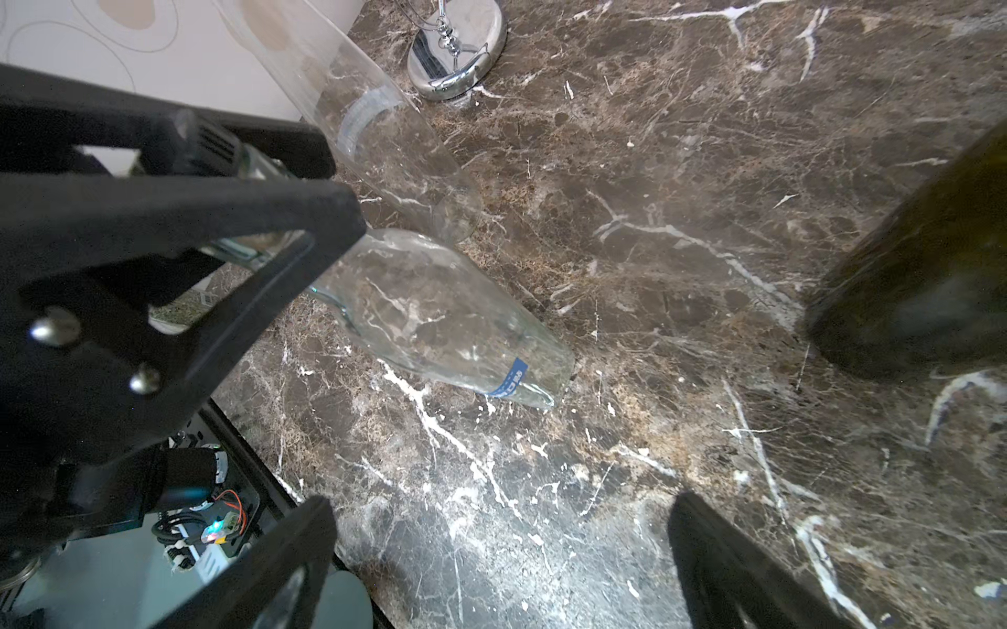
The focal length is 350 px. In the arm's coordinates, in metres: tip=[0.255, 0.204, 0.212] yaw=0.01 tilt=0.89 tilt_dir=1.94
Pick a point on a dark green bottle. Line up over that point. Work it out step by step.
Dark green bottle: pixel (907, 311)
Spot straight below the gripper: (610, 472)
Error right in the picture ≈ 0.148 m
Error up in the picture ≈ 0.070 m
Picture right, in the arm's axes = (cos(yaw), sin(yaw)) = (cos(0.01), sin(0.01)) = (1.000, 0.010)
Picture up, in the arm's axes = (-sin(yaw), cos(yaw)) = (-0.010, 1.000)
Move = error right · picture right + error up · picture up = 0.148 · (1.000, 0.010) + 0.070 · (-0.010, 1.000) = (0.147, 0.071) m
New position = tip + move = (0.255, 0.204) + (0.147, 0.071) = (0.402, 0.275) m
Length of the move = √(0.147² + 0.071²) = 0.163 m
Already lined up (within 0.02 m)? 0.163 ≥ 0.02, so no
